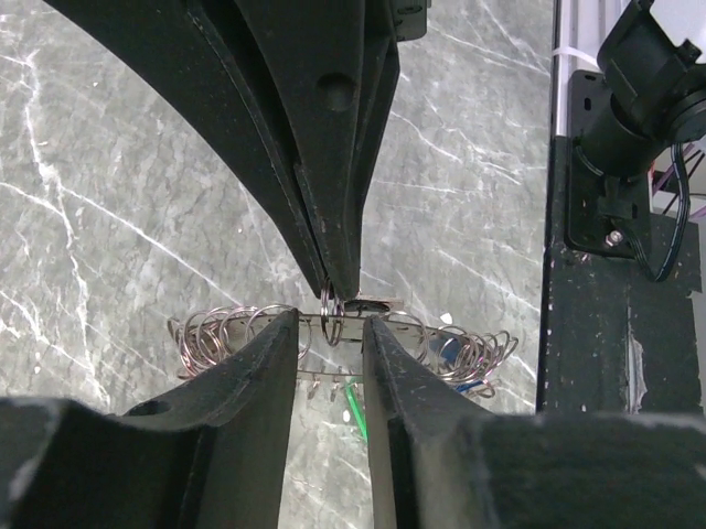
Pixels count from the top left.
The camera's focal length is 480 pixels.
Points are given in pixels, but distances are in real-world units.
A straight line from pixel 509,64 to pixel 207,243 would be 348 millimetres long.
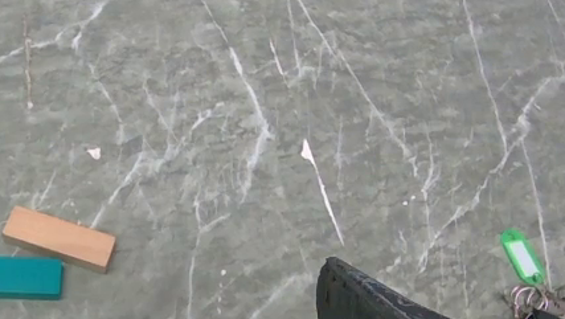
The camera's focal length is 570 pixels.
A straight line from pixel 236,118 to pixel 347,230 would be 131 millimetres long.
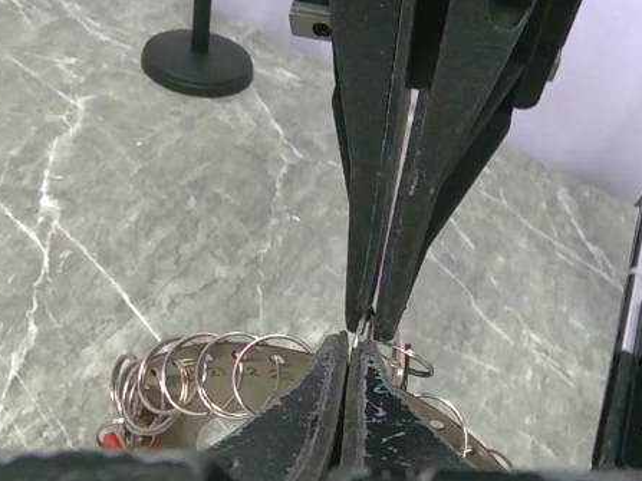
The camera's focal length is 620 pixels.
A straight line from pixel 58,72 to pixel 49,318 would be 296 millimetres long.
